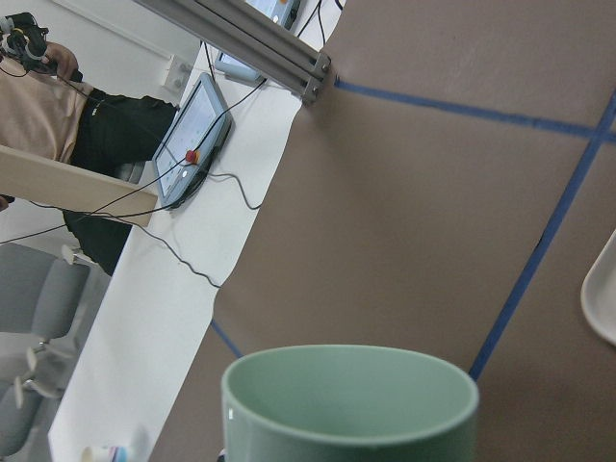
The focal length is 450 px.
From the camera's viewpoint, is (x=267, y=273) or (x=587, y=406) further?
(x=267, y=273)

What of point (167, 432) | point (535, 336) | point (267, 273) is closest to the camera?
point (535, 336)

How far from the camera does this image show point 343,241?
1.730 ft

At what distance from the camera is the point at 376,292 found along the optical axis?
47.0cm

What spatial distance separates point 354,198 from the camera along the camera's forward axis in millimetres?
545

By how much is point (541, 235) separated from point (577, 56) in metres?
0.198

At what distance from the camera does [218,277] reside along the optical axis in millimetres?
761

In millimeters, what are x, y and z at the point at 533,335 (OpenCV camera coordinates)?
(182, 82, 362)

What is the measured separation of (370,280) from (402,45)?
340 mm

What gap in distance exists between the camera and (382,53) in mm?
629

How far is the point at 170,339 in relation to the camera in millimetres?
829

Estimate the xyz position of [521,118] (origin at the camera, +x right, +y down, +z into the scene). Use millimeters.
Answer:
(217, -117, 456)

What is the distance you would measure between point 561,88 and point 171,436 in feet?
2.124

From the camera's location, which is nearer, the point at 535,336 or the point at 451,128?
the point at 535,336

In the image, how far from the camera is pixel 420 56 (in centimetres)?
58.2

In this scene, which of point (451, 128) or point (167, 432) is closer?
point (451, 128)

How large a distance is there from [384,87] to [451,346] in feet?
1.175

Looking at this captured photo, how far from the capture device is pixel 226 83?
38.18 inches

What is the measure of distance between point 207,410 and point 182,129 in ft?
2.094

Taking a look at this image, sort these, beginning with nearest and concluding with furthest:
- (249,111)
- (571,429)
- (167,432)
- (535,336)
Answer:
(571,429), (535,336), (167,432), (249,111)

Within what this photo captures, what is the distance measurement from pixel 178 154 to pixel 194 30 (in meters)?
0.461

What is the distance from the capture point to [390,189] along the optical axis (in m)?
0.517

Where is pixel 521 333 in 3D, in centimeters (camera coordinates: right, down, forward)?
(17.5, 8.2, 36.8)
